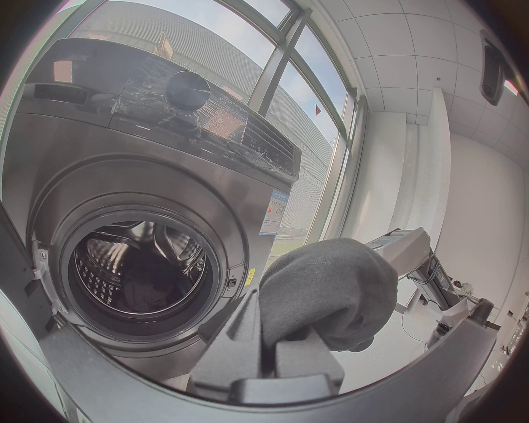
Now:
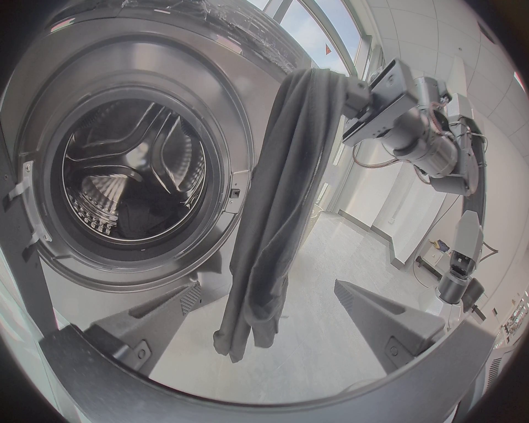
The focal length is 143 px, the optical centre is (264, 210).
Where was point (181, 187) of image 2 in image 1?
[181, 256]
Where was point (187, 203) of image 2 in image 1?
[186, 270]
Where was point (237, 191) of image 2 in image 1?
[234, 280]
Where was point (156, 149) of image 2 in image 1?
[159, 223]
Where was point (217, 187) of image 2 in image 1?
[216, 280]
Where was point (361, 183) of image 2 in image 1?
[356, 230]
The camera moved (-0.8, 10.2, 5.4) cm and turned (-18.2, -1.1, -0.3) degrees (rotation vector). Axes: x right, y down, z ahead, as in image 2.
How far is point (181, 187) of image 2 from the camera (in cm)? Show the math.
Same point in image 1: (181, 256)
Lens distortion: too large to triangulate
Depth by eye ≈ 49.9 cm
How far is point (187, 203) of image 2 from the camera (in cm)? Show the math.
Same point in image 1: (186, 270)
Lens distortion: too large to triangulate
Depth by eye ≈ 53.2 cm
